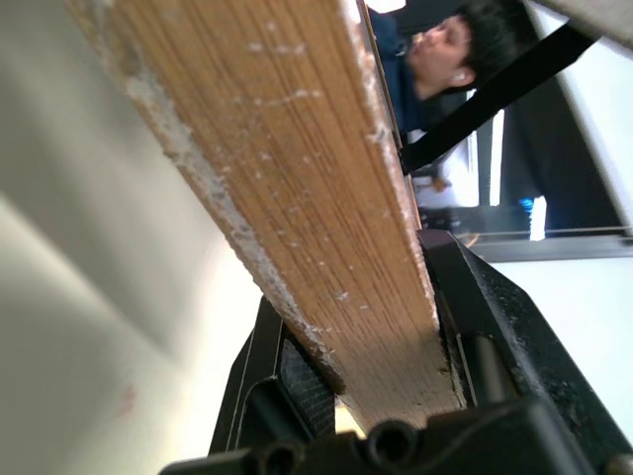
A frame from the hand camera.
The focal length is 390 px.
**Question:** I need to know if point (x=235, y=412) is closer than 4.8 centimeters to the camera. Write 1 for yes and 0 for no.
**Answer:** 0

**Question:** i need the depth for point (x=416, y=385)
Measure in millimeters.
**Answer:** 76

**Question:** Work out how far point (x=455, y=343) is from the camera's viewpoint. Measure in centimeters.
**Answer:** 5.9

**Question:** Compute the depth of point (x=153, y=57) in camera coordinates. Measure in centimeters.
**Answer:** 4.9

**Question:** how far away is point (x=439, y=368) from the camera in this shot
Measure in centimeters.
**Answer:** 7.1

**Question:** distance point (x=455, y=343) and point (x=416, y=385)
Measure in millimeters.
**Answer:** 21

